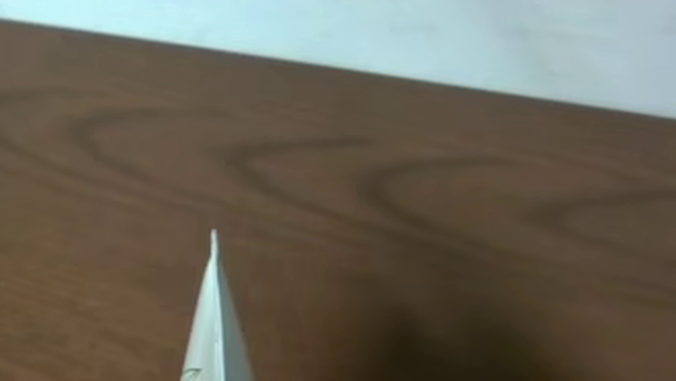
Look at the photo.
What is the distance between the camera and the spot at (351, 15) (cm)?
47.0
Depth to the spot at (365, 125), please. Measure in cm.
47.3
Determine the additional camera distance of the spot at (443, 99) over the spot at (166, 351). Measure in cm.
14.4
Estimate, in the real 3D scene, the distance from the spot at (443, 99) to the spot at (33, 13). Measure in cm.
32.3
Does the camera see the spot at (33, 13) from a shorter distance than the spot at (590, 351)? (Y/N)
N
